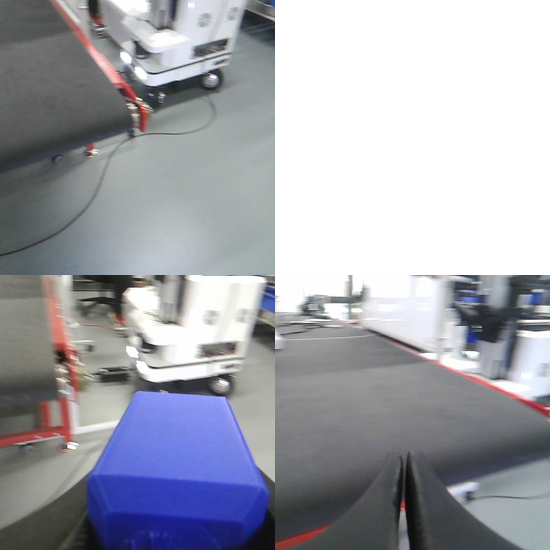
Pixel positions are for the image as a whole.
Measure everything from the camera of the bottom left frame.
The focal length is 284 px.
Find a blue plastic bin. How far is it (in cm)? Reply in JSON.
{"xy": [177, 447], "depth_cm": 9.0}
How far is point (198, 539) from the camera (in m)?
0.074
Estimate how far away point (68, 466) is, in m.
1.456
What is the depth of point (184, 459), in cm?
8.4
